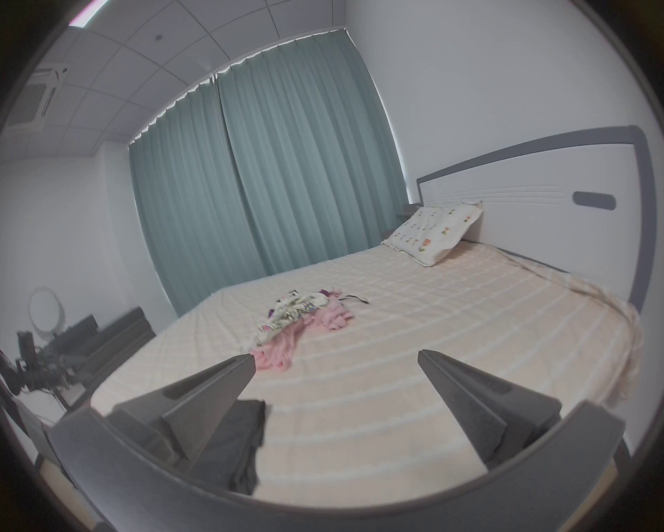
If I drew a straight line from the point at (295, 123) to the point at (202, 225), how long would it be? Report lengths in feet.
4.8 ft

Quick one: depth of the point at (202, 225)? Report lengths in feet.
5.7 ft

What is the true 3D distance from the point at (345, 415) to the point at (260, 129)? Report lengths in feet.
7.1 ft

distance from camera to the point at (345, 415)? Report lengths in feet.
0.9 ft

